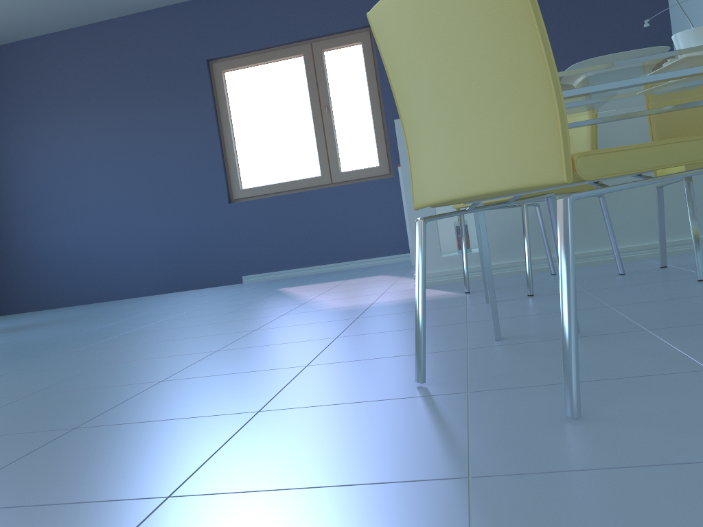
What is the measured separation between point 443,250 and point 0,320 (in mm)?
3989

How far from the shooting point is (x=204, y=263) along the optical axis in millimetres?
5446

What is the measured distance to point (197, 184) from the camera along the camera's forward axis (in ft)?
17.7

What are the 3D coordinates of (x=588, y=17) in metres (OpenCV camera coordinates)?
(1.83, -1.90, 4.71)

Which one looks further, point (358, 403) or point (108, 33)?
point (108, 33)

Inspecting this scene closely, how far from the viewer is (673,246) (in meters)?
2.67

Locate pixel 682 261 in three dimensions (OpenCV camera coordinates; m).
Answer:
(1.31, -0.01, 2.41)

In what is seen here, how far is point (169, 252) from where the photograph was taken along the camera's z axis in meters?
5.50

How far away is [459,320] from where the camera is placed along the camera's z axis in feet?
5.92

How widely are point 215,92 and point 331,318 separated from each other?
12.2ft

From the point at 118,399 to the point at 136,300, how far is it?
390 centimetres

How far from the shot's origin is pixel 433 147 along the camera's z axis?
1.07 metres

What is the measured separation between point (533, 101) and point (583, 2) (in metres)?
4.49

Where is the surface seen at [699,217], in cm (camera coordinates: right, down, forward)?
(152, -20, 265)

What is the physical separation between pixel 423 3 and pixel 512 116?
0.24m

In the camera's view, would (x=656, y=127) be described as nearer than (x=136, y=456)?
No

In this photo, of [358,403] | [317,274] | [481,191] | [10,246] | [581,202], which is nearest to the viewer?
[481,191]

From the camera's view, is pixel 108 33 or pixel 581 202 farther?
pixel 108 33

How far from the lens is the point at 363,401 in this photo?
1.10m

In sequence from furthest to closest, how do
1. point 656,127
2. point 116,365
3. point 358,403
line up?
1. point 656,127
2. point 116,365
3. point 358,403

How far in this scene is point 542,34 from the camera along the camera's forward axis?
85cm

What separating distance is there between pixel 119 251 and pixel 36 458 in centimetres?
483

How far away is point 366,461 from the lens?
81 centimetres
